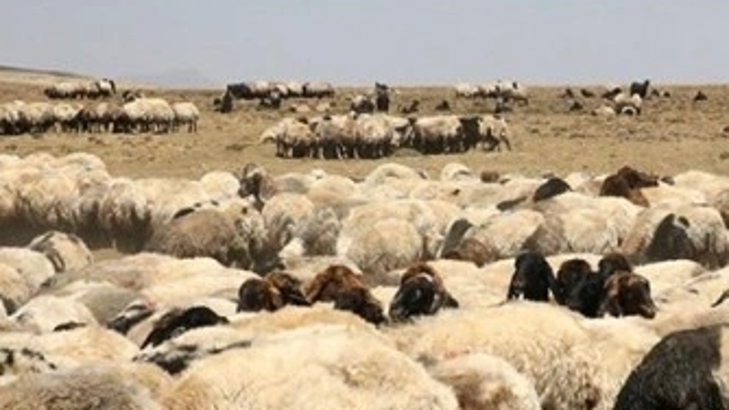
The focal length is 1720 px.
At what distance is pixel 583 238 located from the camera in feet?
74.5

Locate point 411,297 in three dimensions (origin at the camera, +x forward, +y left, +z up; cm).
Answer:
(1384, -38, -75)

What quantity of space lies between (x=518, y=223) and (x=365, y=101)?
53.3 m

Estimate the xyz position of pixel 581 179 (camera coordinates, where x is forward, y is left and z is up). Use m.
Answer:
(30.25, -3.84, 0.45)

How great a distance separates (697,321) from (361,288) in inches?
110

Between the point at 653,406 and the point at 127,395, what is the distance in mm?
4192

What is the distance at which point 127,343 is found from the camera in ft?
41.1

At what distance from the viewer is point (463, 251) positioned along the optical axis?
2254 centimetres

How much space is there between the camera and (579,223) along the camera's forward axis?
22.9m

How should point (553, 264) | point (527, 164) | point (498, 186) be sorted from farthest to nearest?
point (527, 164), point (498, 186), point (553, 264)

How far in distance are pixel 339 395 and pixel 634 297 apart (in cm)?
557

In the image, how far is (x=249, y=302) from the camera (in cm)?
1452

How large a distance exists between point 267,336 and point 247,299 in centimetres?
417

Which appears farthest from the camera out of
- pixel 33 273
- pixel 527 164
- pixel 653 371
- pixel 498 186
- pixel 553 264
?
pixel 527 164

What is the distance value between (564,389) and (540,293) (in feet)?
11.6

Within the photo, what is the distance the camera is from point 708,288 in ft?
53.9

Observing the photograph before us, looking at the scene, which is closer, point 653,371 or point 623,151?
point 653,371

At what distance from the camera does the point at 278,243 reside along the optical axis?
2652 cm

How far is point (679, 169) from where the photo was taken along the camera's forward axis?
42246 mm

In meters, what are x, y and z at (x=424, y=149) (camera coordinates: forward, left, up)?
(51.34, -1.79, 1.66)

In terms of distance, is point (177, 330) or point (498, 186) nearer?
point (177, 330)

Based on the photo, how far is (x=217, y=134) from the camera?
61.2m
